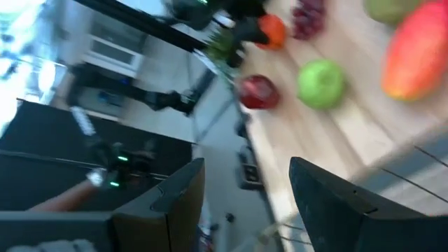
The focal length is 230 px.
From the hand's current position, the dark red apple is to the right.
The camera sees the dark red apple at a depth of 0.454 metres.
